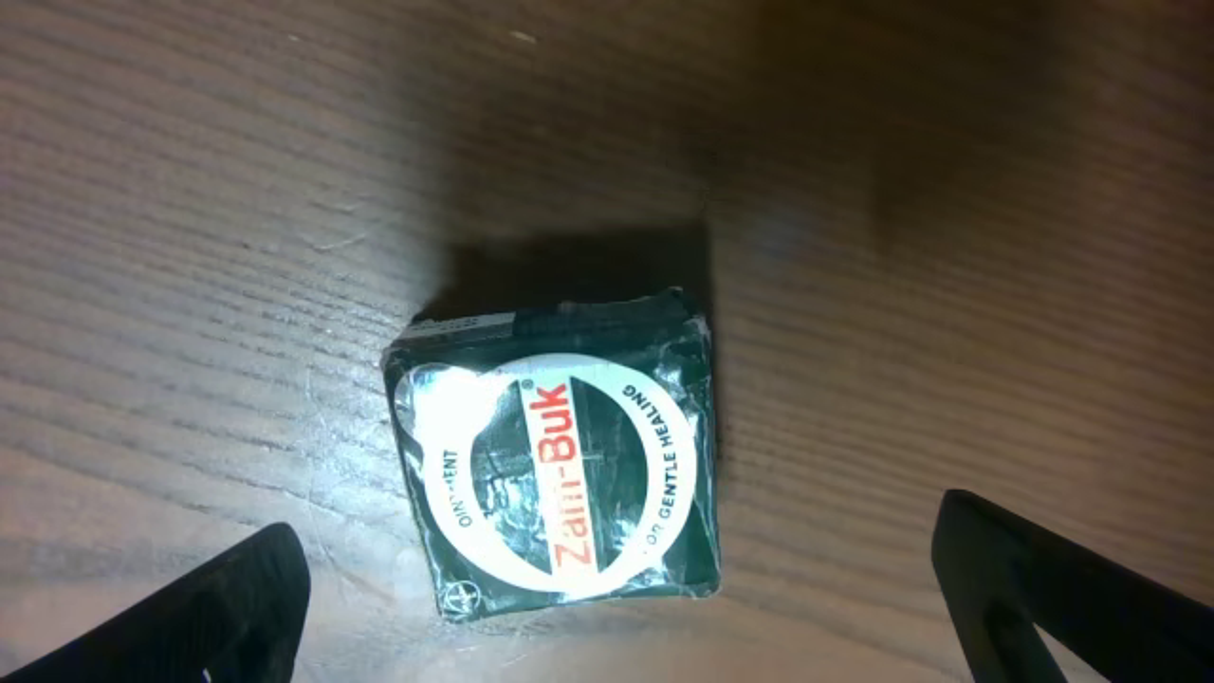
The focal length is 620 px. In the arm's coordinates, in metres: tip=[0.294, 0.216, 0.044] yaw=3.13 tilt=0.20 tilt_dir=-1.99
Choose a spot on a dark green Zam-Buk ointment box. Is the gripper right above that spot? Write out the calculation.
Dark green Zam-Buk ointment box: at (551, 401)
Spot straight below the gripper: (590, 482)
Offset right in the picture ≈ -0.007 m
Offset up in the picture ≈ 0.017 m
Picture right, in the arm's axes = (cos(yaw), sin(yaw)) = (cos(3.13), sin(3.13)) = (-1.000, 0.012)
Picture up, in the arm's axes = (-sin(yaw), cos(yaw)) = (-0.012, -1.000)
Move = offset right × picture right + offset up × picture up = -0.007 × (-1.000, 0.012) + 0.017 × (-0.012, -1.000) = (0.007, -0.017) m
Target = tip + move = (0.294, 0.216) + (0.007, -0.017) = (0.301, 0.199) m
Distance to move = √(0.007² + (-0.017)²) = 0.018 m
Lined up (within 0.02 m)? 0.018 < 0.02, so yes
